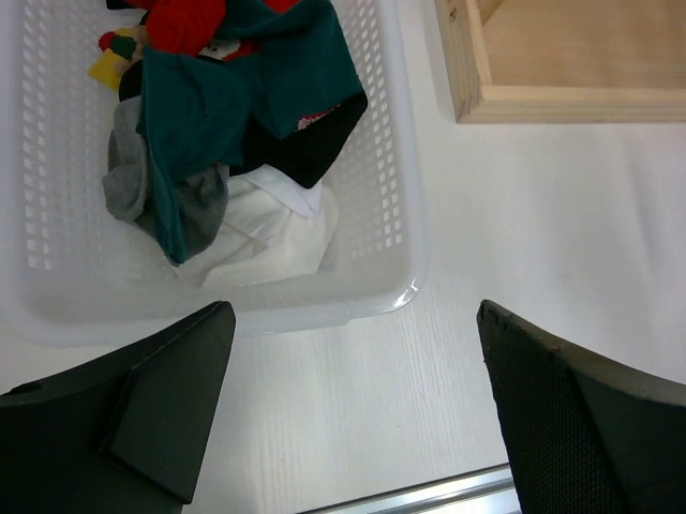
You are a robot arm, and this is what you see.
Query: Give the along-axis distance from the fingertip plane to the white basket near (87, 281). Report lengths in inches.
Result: 4 inches
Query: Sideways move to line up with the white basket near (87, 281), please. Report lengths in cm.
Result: Left: 19 centimetres
